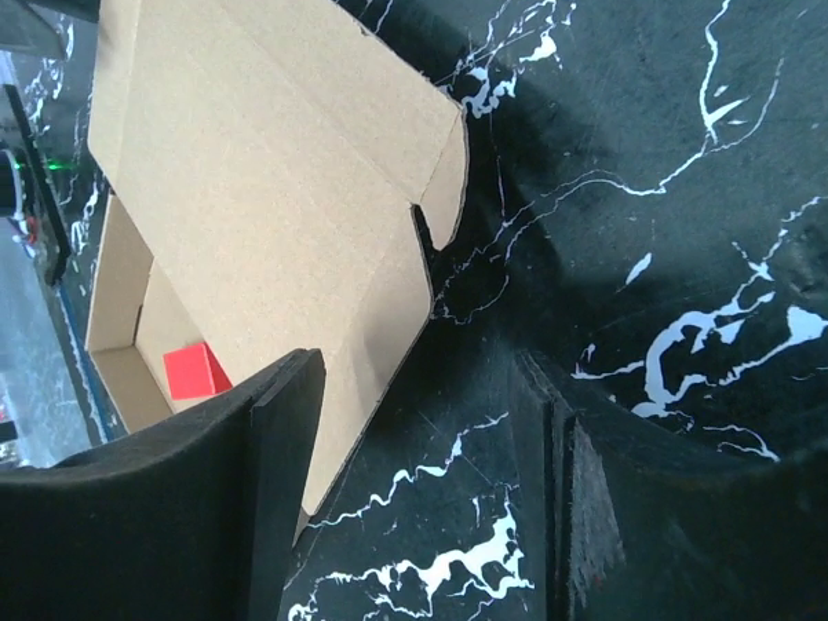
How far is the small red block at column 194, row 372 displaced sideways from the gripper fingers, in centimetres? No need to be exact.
left: 13
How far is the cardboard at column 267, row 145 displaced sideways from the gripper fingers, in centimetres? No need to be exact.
left: 5
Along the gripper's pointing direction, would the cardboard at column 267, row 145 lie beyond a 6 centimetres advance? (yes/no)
yes
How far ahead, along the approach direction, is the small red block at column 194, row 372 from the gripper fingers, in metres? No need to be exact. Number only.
0.08
